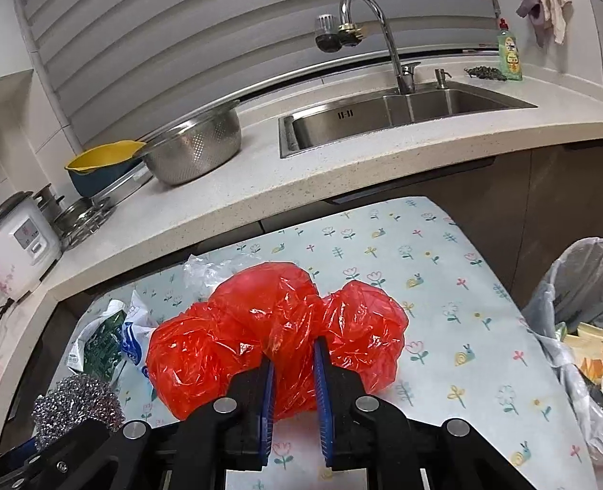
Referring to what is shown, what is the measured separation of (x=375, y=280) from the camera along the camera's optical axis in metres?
0.300

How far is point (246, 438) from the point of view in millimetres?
62

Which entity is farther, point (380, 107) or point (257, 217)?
point (380, 107)

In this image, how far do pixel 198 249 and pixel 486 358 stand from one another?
1.397 ft

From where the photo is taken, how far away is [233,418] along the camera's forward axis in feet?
0.218

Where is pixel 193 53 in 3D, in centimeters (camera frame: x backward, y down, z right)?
(-76.4, -62.3, -33.6)

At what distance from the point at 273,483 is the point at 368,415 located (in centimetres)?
16.6

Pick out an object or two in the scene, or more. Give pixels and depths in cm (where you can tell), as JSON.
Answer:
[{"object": "counter", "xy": [294, 178], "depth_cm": 41.0}, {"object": "crumpled red plastic bag", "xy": [275, 331]}, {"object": "steel colander", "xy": [194, 145], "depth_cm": 55.1}, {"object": "scourer", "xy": [77, 408], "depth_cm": 10.9}, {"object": "sink", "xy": [390, 116], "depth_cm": 81.0}]

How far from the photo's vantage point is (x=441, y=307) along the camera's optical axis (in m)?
0.245

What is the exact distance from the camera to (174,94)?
83.2 cm

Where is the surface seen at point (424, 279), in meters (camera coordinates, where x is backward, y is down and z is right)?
(-0.278, 0.033, 0.124)

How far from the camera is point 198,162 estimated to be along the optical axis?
57.4 centimetres

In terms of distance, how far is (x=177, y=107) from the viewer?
0.860 m

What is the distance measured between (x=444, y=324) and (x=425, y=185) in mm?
266

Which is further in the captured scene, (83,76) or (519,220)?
(83,76)

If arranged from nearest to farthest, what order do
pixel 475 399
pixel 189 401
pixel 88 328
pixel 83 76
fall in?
pixel 189 401 < pixel 475 399 < pixel 88 328 < pixel 83 76

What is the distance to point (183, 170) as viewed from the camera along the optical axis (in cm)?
57.5

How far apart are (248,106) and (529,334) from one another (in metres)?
0.926
